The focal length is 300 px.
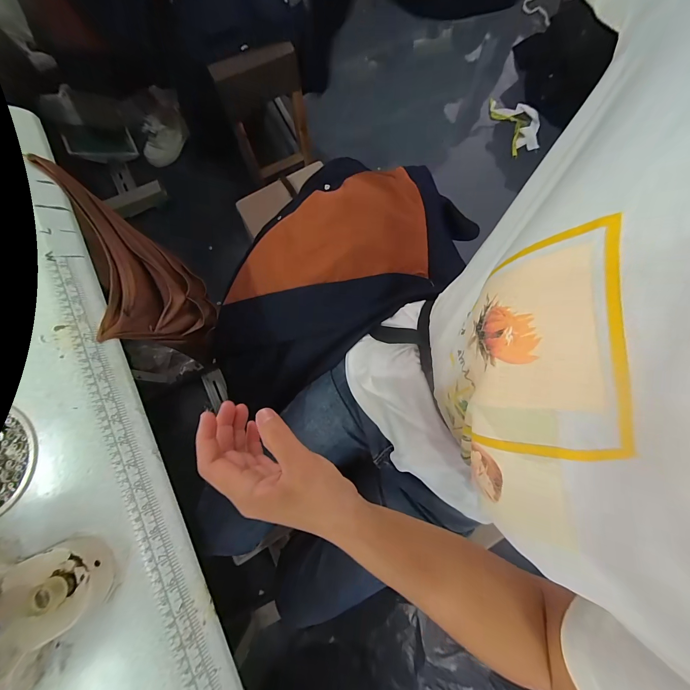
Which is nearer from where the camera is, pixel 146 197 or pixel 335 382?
pixel 335 382

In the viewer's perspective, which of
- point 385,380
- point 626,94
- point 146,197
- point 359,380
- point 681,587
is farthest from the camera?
point 146,197

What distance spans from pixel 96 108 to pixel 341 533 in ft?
5.61

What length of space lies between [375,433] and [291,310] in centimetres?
23.2

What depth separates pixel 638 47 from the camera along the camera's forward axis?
0.527ft

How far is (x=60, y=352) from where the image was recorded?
328mm

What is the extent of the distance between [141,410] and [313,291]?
0.28 metres

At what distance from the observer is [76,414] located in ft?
1.03

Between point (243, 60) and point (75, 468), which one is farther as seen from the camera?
point (243, 60)

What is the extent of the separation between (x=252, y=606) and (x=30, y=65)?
7.050ft

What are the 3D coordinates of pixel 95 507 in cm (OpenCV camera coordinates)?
(-24.7, 16.1, 29.5)

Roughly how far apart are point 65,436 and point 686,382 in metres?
0.48

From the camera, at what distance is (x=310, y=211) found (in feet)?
1.64

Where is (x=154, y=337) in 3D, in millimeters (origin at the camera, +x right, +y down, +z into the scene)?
(-283, -12, 444)

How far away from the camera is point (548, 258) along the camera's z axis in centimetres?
15.7

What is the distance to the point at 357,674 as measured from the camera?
29.95 inches

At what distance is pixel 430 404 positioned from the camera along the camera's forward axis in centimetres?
35.6

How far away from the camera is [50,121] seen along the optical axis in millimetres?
1119

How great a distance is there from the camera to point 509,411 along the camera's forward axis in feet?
0.56

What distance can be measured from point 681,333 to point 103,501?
1.471 ft

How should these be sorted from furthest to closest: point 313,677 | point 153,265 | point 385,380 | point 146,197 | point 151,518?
point 146,197
point 313,677
point 153,265
point 385,380
point 151,518

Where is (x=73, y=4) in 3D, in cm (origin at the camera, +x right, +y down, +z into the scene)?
(-72.5, -91.0, 79.9)

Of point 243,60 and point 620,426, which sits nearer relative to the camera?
point 620,426
